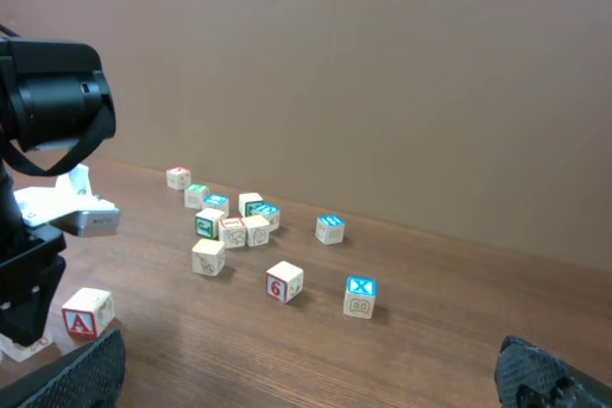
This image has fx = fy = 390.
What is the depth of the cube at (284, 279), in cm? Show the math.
Actual size: about 4.4 cm
Endpoints: (284, 262), (284, 302)
Size in pixels = 302 - 262 = 40 px
Distance from the camera = focal length * actual size / size in pixels = 390 * 4.4 / 40 = 42.9 cm
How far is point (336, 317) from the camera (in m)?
0.403
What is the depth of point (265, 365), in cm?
33.5
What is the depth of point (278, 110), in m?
0.630
